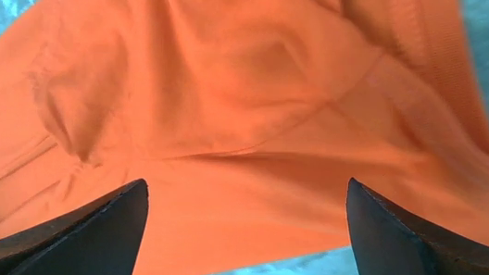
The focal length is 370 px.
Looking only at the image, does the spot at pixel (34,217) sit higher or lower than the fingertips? lower
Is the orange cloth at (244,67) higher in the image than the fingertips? yes
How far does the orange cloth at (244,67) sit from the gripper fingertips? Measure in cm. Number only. 7.0
